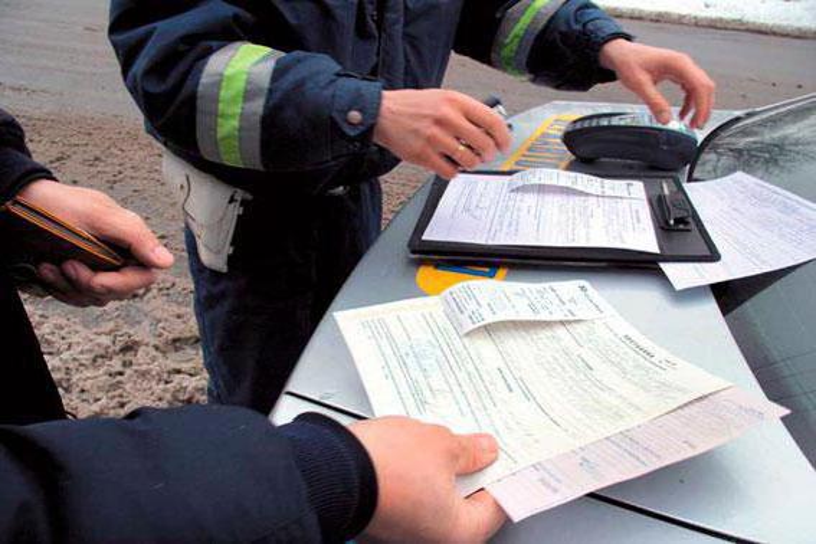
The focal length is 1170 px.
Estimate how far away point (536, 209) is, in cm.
124.7
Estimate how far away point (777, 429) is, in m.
0.967
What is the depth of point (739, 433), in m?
0.927
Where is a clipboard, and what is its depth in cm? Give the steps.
Pixel: (595, 256)
Edges: (408, 245), (704, 228)
Span in the image = √((704 − 408)² + (245 − 228)²) = 296 px
Physical span ≈ 29.8 cm
Distance from the camera = focal length × physical span / span in the image = 1170 × 29.8 / 296 = 117.8 cm
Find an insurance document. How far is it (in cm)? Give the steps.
Pixel: (515, 377)
Edges: (354, 360), (726, 386)
Span in the image = √((726 − 354)² + (386 − 360)²) = 373 px
Physical span ≈ 31.9 cm
Distance from the camera = focal length × physical span / span in the image = 1170 × 31.9 / 373 = 100.1 cm
